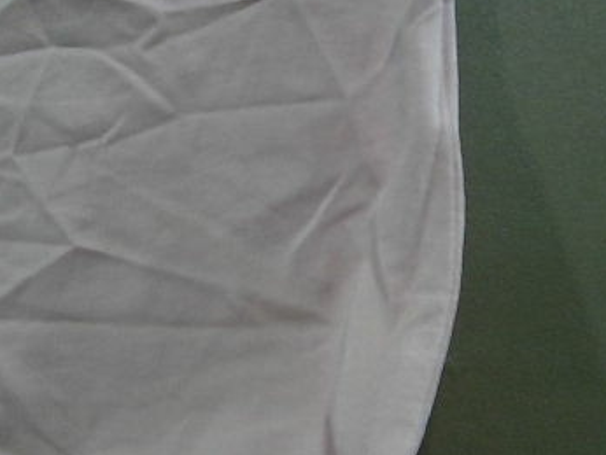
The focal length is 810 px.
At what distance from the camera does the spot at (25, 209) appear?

204 mm

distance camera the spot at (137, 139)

201 mm

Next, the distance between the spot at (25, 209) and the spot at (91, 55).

42 mm

